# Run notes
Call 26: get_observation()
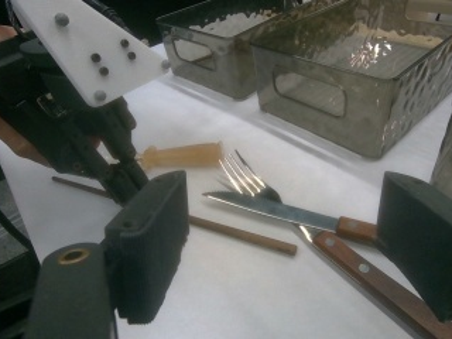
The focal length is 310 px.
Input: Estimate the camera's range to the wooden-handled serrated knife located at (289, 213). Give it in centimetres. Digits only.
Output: 22.2
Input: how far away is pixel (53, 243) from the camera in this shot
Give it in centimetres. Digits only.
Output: 25.4
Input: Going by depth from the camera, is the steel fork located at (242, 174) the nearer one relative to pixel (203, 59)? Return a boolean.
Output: true
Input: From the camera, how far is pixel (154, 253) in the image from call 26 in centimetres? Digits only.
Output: 7.1
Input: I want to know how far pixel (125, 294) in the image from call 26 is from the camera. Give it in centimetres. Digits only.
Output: 6.9
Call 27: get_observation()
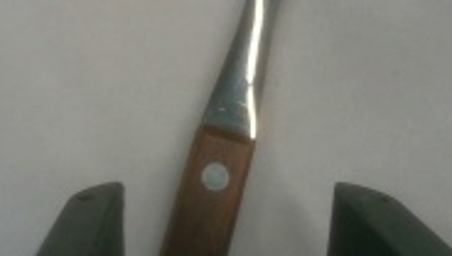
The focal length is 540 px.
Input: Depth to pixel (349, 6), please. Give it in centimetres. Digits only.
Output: 13.3
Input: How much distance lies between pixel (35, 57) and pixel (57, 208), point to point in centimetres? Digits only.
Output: 3.6
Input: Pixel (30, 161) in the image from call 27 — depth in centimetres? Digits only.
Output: 12.2
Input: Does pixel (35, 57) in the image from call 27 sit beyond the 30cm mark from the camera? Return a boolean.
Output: false
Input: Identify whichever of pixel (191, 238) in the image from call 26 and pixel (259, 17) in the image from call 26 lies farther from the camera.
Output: pixel (259, 17) in the image from call 26
